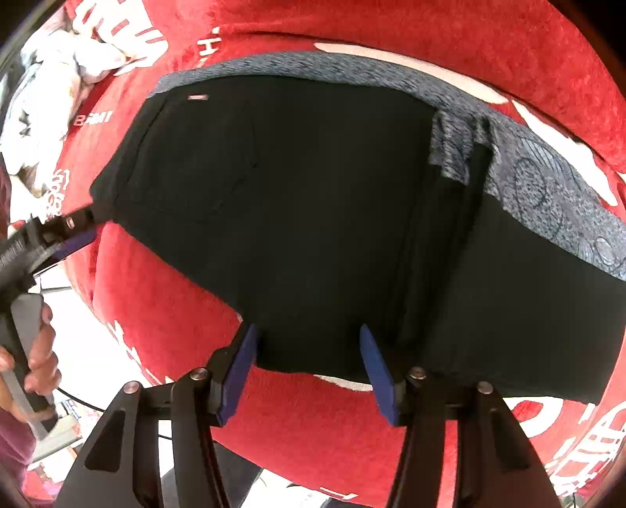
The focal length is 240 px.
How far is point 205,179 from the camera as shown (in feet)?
0.516

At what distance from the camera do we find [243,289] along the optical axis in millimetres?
147

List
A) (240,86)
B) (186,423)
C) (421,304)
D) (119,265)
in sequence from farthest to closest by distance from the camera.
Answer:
(119,265), (240,86), (421,304), (186,423)

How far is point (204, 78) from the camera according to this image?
169 millimetres

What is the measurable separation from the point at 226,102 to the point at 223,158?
58mm

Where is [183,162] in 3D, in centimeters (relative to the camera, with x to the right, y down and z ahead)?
(-10.5, -8.8, 17.0)

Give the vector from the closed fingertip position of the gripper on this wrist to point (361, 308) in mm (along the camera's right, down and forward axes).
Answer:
(27, -15, -6)

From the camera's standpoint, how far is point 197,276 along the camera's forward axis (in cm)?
16.1

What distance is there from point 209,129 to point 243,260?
0.394 ft

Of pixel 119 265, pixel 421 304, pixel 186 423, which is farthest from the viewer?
pixel 119 265

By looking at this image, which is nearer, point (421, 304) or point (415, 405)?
point (415, 405)

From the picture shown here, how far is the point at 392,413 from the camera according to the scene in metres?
0.063

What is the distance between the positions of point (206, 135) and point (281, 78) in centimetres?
7.7

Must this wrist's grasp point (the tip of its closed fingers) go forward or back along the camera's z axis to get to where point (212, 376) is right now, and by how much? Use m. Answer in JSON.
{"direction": "back", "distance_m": 0.056}

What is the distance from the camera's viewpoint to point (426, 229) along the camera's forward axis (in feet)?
0.367

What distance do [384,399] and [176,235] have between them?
6.81 inches

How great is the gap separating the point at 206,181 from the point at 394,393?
0.171 meters

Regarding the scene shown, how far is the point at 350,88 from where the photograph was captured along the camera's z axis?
13.4 cm

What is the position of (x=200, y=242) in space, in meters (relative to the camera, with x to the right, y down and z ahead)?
(-0.075, -0.017, 0.158)

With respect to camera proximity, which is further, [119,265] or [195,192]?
[119,265]

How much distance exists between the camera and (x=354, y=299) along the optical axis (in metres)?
0.124

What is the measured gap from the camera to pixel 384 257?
120 millimetres

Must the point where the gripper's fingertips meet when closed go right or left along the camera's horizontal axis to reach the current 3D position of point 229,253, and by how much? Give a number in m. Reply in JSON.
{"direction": "left", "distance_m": 0.052}

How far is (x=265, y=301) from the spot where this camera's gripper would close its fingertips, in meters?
0.032

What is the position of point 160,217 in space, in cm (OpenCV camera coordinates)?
(-12.5, -4.1, 17.3)

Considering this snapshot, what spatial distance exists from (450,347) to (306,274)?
8.8 centimetres
